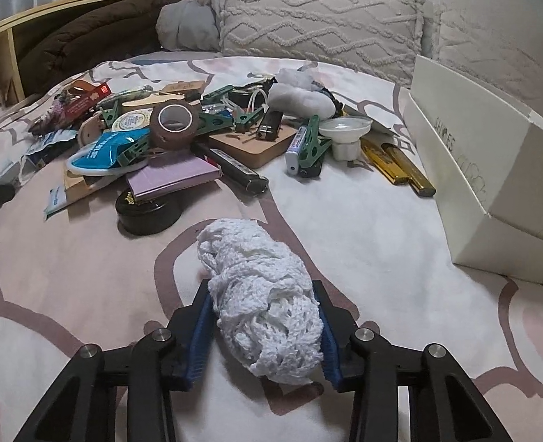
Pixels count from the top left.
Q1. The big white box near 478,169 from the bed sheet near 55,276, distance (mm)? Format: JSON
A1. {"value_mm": 297}

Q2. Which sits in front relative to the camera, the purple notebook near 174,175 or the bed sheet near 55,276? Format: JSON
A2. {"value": "bed sheet"}

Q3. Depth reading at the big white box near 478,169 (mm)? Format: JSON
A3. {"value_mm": 136}

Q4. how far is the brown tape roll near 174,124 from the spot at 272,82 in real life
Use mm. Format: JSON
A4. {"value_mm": 184}

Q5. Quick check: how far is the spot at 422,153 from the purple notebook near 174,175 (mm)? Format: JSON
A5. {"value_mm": 266}

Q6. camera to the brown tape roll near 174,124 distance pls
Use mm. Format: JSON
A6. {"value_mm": 191}

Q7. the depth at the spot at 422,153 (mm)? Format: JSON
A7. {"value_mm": 255}

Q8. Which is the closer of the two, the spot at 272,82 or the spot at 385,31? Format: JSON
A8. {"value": "spot at 272,82"}

